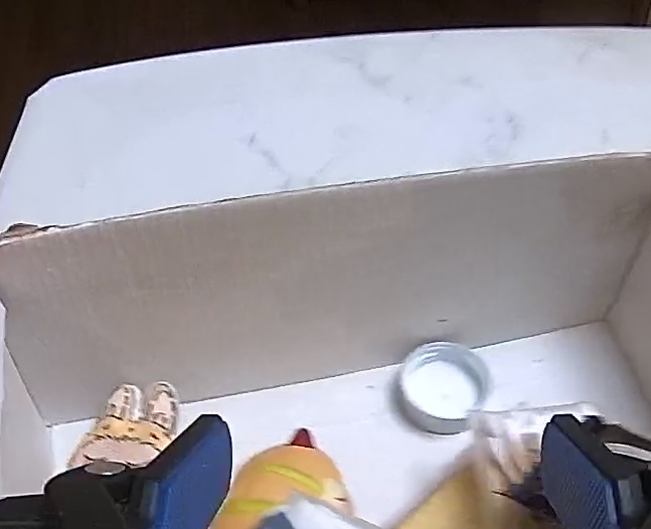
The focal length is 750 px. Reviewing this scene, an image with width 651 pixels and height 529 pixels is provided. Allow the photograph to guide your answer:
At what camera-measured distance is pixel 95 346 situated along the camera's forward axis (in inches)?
11.20

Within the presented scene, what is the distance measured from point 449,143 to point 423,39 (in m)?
0.12

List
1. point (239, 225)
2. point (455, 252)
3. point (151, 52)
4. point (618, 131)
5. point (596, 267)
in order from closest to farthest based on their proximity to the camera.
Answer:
point (239, 225)
point (455, 252)
point (596, 267)
point (618, 131)
point (151, 52)

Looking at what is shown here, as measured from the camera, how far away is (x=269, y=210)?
261mm

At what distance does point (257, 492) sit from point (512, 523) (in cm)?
8.6

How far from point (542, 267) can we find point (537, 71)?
0.26 m

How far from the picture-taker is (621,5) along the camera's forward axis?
6.782ft

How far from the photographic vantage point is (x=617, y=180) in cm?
28.8

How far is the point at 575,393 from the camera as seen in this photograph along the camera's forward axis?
334 mm

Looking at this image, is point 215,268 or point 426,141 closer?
point 215,268

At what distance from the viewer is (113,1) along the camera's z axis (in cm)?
199.9

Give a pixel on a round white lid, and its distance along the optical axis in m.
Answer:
[443, 383], 0.336 m

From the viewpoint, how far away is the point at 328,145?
45.3 centimetres

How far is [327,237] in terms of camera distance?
276 mm

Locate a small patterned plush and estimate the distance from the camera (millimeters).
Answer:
[130, 418], 288 millimeters

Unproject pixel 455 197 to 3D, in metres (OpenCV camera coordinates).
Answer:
(0.048, -0.025, 0.277)

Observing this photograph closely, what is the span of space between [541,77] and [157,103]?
26.9 centimetres

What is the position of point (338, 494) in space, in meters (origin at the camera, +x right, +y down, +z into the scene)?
(0.004, 0.082, 0.262)

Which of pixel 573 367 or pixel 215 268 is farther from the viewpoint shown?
pixel 573 367
